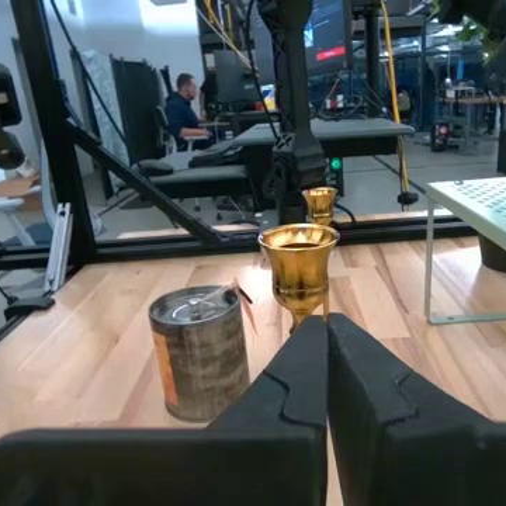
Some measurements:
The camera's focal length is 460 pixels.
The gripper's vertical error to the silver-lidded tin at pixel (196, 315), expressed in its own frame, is 110 mm down.
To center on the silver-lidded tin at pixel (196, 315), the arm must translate left.
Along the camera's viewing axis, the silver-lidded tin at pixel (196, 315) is 351 mm out.
